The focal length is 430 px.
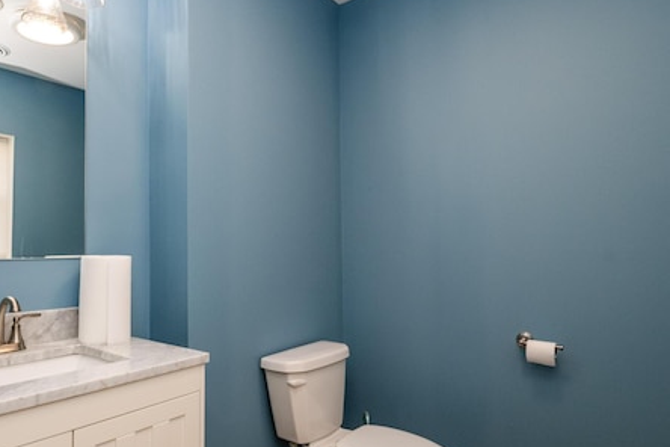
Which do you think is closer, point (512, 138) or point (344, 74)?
point (512, 138)

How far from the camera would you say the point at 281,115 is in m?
2.01

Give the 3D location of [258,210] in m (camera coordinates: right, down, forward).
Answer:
(-0.34, -0.06, 1.85)

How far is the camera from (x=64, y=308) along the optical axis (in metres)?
1.39

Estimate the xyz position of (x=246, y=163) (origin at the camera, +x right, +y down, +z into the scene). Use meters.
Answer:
(-0.38, -0.25, 1.80)

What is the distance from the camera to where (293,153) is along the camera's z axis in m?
2.08

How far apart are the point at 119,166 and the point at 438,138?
1.45 metres

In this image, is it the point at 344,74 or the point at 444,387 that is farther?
the point at 344,74

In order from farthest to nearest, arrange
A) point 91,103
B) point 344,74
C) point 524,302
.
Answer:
point 344,74 > point 524,302 > point 91,103

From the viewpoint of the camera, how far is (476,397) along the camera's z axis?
201cm

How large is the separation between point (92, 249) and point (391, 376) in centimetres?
155

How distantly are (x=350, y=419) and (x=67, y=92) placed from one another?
2.05 meters

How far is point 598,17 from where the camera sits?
1.84 meters

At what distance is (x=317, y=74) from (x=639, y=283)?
1667 millimetres

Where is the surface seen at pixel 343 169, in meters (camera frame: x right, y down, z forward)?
(0.03, -0.30, 2.44)

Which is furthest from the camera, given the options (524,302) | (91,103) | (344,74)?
(344,74)

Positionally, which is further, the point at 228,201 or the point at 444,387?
the point at 444,387

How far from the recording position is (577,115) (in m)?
1.86

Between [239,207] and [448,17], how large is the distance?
137 centimetres

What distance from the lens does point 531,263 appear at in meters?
1.93

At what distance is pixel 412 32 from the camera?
224cm

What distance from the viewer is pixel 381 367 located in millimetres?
2261

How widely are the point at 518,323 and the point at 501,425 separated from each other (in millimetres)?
450
